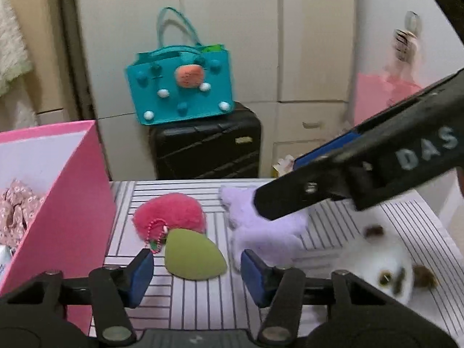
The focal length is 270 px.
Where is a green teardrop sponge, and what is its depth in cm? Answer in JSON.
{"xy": [193, 260], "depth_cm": 20.9}
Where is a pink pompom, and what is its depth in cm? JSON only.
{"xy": [170, 214], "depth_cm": 23.7}
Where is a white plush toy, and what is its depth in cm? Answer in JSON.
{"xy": [381, 262], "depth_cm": 14.1}
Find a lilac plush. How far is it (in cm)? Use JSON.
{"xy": [268, 234], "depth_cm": 21.7}
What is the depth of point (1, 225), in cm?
21.9
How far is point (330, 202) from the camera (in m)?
0.29
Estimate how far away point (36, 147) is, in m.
0.24
